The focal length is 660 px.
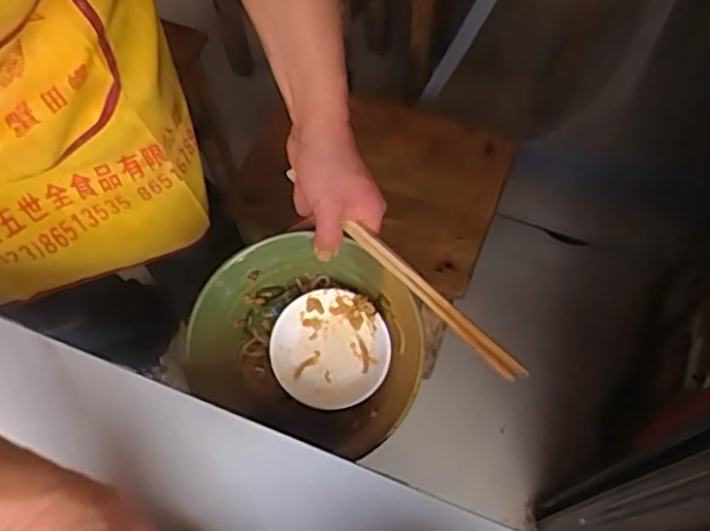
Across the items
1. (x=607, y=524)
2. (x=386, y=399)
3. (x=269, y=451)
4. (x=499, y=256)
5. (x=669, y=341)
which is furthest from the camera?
(x=499, y=256)

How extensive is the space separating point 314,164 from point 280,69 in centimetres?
7.8

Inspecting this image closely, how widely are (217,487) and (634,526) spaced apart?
1.587 ft

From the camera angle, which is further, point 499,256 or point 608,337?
point 499,256

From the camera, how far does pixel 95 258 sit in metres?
0.682

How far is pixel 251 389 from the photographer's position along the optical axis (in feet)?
1.861

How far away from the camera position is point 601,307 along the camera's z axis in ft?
3.709

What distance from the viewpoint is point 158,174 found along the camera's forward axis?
0.650 m

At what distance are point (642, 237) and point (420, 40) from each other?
49.6cm

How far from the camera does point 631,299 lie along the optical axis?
109.9 centimetres

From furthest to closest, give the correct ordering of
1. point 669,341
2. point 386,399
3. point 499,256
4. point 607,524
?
point 499,256
point 669,341
point 607,524
point 386,399

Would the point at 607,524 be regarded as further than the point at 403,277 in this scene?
Yes

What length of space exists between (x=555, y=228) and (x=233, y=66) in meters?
0.747

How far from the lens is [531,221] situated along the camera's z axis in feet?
4.142

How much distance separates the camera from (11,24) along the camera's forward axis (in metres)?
0.465

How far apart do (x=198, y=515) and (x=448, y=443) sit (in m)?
0.711

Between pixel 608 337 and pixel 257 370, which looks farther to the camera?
pixel 608 337

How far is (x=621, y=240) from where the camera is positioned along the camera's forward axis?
1128mm

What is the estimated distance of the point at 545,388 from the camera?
43.91 inches

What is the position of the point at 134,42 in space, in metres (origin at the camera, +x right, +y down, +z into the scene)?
(-0.190, -0.193, 0.572)

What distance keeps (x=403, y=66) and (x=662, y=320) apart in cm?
66.1

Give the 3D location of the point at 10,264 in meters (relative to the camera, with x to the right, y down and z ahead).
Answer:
(-0.339, -0.001, 0.654)

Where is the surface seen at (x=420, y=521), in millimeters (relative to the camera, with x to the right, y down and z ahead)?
(44, 173, 448)
